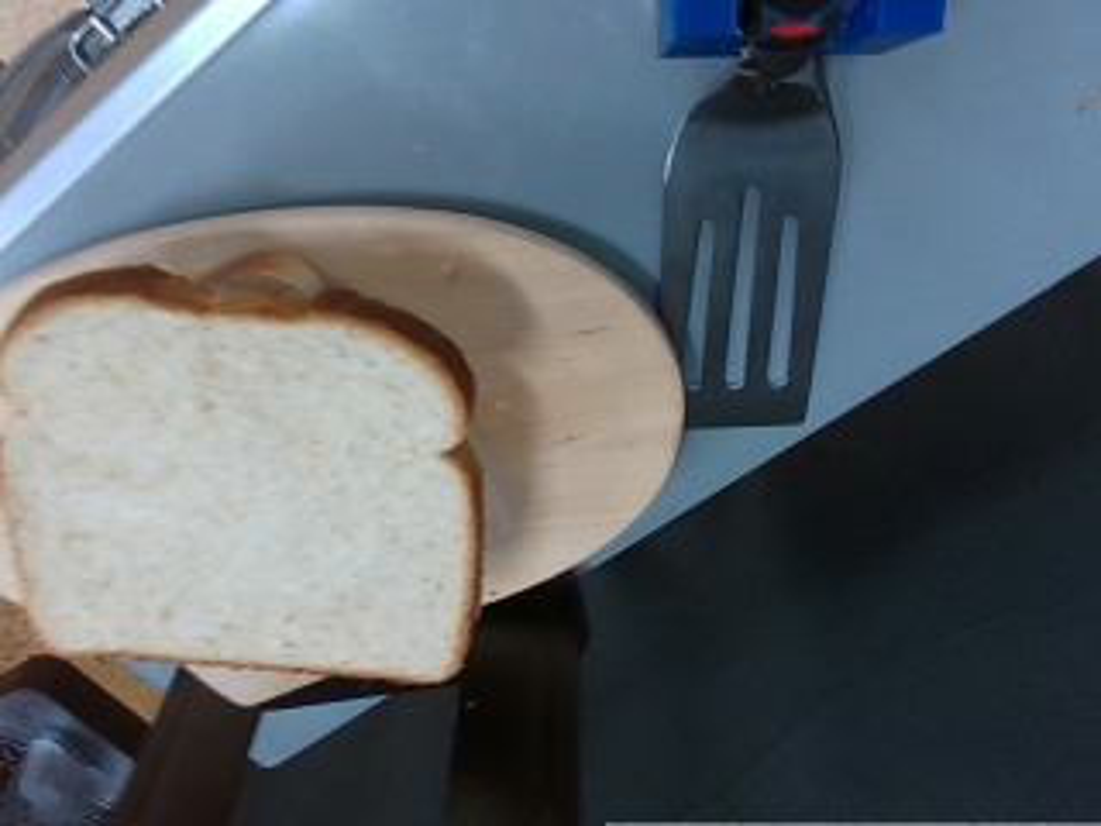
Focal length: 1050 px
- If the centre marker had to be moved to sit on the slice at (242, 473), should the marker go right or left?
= left
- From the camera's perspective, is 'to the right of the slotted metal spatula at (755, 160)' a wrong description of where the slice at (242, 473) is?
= yes
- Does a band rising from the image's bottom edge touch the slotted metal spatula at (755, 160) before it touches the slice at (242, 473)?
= no
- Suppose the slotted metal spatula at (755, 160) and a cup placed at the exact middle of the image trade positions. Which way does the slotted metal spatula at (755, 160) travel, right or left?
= left
